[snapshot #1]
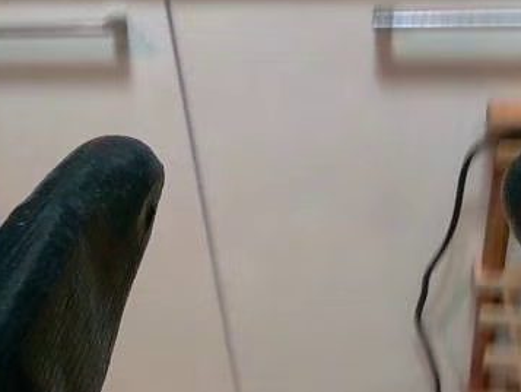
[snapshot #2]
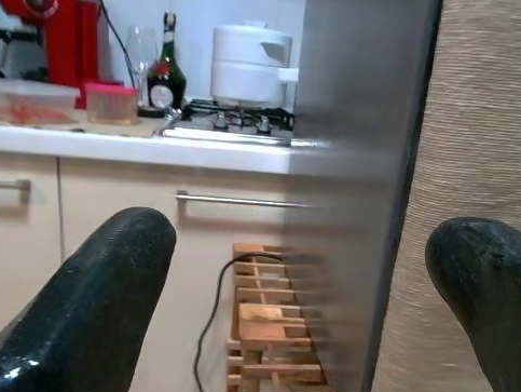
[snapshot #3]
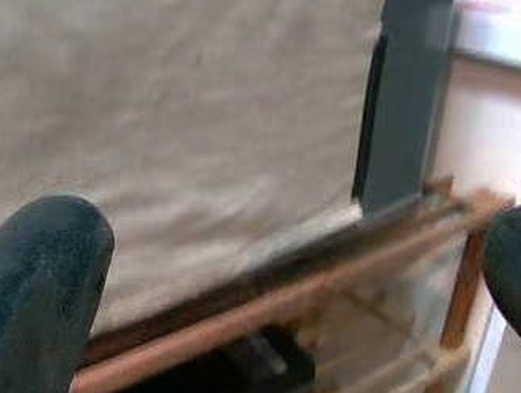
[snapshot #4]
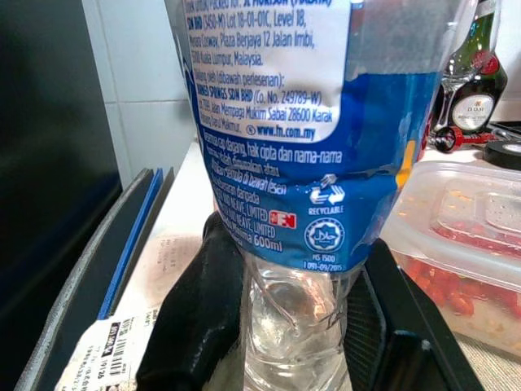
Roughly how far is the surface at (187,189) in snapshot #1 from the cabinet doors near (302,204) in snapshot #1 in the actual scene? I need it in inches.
They're about 5.1 in apart.
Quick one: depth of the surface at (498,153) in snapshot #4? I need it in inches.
16.1 in or so.
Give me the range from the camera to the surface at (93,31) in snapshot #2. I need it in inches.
About 37.6 in from the camera.
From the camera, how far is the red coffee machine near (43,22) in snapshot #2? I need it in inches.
Roughly 36.8 in from the viewpoint.
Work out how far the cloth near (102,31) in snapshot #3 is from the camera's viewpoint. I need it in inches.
Roughly 11.5 in.
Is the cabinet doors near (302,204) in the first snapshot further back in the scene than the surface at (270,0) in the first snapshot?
yes
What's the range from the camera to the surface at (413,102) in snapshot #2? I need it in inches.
Its depth is about 9.4 in.
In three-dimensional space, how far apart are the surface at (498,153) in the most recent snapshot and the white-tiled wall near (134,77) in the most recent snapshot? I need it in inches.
~21.3 in
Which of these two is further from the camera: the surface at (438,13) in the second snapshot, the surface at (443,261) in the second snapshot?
The surface at (438,13) in the second snapshot is deeper.
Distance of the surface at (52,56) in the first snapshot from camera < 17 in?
no
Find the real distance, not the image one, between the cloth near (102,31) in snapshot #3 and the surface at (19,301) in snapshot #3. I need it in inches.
My estimate is 9.6 in.
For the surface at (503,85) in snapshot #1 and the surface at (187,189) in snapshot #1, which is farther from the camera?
Looks like the surface at (187,189) in snapshot #1.
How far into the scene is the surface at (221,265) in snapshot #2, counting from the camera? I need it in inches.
The surface at (221,265) in snapshot #2 sits about 29.3 in away.
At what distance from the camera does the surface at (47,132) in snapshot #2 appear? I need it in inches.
The camera is 25.8 in from the surface at (47,132) in snapshot #2.
